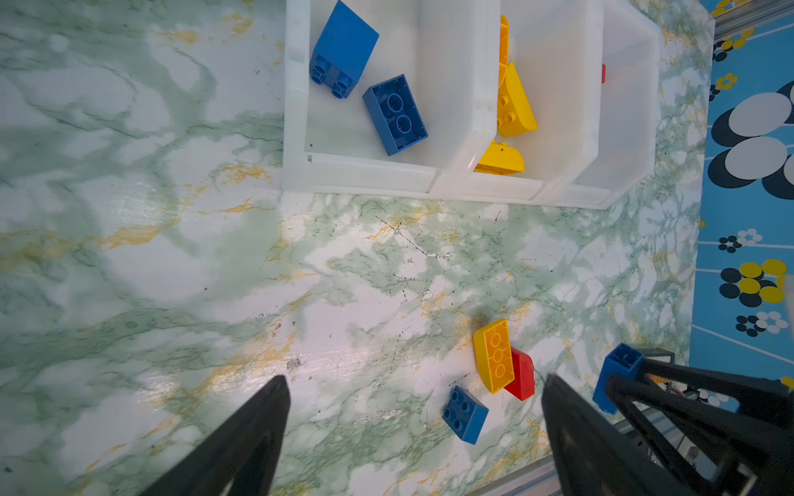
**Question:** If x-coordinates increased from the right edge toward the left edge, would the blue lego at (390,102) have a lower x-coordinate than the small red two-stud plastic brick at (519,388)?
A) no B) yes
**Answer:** A

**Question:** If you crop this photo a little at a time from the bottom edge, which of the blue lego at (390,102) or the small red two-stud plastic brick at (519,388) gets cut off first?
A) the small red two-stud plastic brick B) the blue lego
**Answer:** A

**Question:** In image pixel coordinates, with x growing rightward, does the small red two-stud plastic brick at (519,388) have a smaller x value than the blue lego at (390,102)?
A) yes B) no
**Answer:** B

